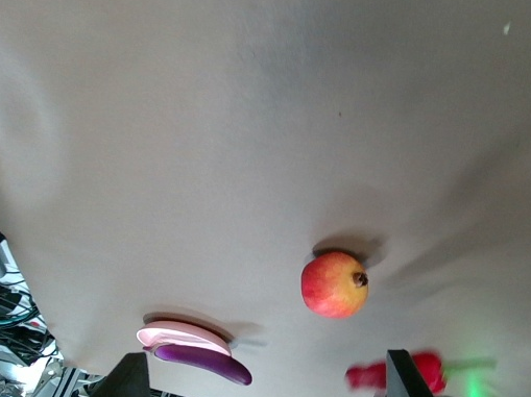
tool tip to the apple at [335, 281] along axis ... 275 mm
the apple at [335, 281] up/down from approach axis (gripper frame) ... Down 50 mm
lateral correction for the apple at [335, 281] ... Right
